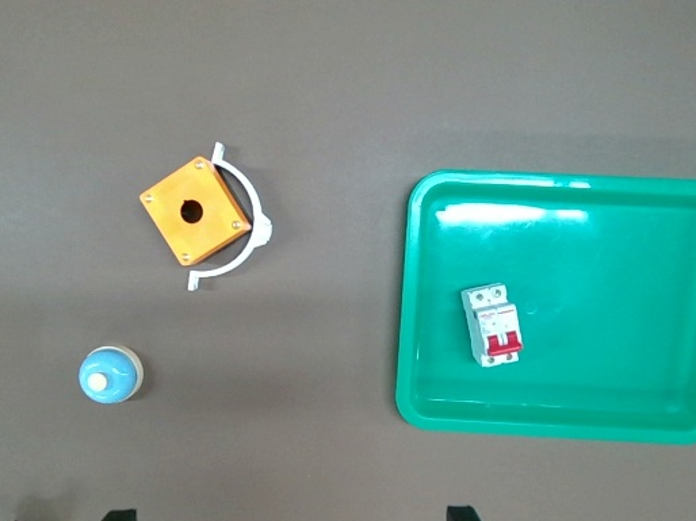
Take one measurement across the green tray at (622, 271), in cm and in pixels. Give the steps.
Actual size ≈ 26.4 cm
Edge pixels: (568, 437), (583, 176)
Apparent size = √((583 - 568)² + (437 - 176)²) = 261 px
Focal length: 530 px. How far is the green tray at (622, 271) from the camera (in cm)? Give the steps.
Depth = focal length · actual size / apparent size = 530 · 26.4 / 261 = 53.6 cm
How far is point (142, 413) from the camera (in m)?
0.590
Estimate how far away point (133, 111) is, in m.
0.536
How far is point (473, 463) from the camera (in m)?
0.579
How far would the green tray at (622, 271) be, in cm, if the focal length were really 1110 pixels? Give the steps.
Depth = focal length · actual size / apparent size = 1110 · 26.4 / 261 = 112.3 cm
